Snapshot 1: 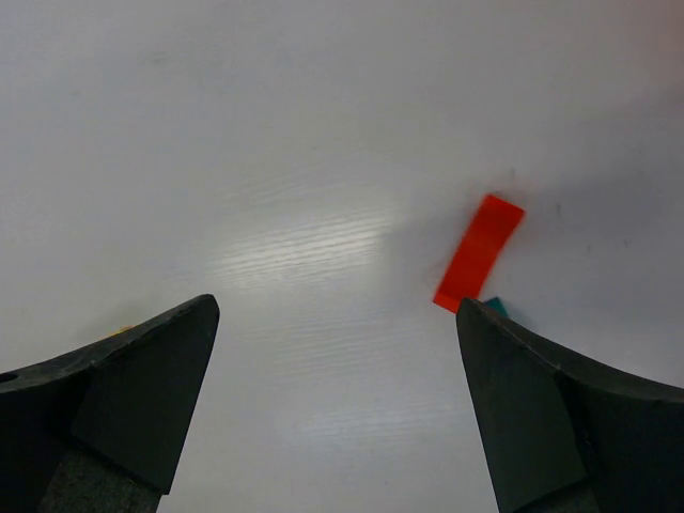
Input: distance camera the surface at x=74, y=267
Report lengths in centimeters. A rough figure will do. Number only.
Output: 37
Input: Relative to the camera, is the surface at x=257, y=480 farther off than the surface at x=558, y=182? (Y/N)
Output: Y
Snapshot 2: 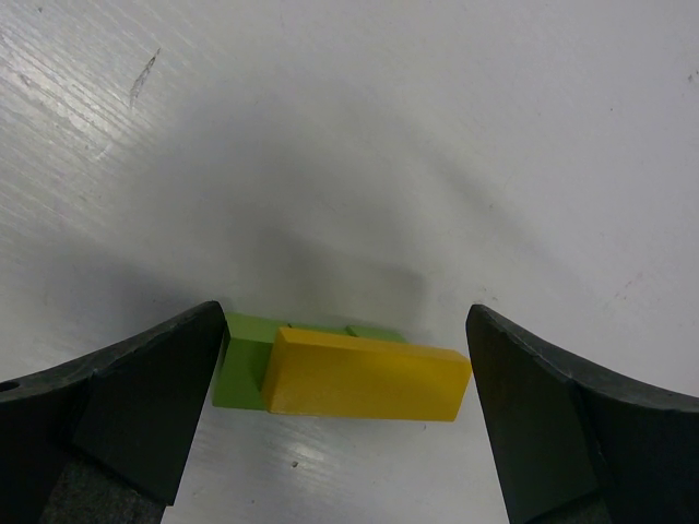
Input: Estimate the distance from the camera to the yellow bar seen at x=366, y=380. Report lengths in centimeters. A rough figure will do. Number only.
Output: 15
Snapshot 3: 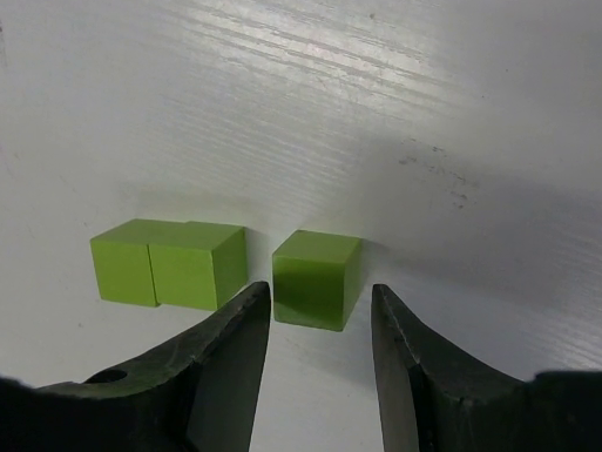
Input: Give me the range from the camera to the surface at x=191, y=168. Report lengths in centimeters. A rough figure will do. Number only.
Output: 18
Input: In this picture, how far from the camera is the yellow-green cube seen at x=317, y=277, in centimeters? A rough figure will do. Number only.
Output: 14
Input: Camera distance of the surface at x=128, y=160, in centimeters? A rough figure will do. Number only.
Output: 19
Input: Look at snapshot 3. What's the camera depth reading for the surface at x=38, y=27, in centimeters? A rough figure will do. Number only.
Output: 18
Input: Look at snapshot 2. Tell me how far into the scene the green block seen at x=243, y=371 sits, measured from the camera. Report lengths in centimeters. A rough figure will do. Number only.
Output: 14
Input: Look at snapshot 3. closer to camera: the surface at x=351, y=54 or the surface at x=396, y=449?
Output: surface at x=396, y=449
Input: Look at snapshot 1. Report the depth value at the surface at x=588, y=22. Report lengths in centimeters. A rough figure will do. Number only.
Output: 25
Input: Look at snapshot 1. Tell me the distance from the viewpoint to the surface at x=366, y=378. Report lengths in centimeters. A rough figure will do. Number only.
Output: 31
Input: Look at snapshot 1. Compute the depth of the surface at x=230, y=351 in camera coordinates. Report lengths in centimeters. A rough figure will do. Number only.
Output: 34
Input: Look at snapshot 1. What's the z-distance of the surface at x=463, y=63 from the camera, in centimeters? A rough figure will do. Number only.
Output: 27
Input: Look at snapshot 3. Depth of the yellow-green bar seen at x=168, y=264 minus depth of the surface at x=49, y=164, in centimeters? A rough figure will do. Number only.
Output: -4
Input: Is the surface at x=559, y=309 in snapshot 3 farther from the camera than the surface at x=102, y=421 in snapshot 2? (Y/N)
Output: Y
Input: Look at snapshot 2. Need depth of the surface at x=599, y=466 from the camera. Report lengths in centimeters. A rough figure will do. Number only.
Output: 7
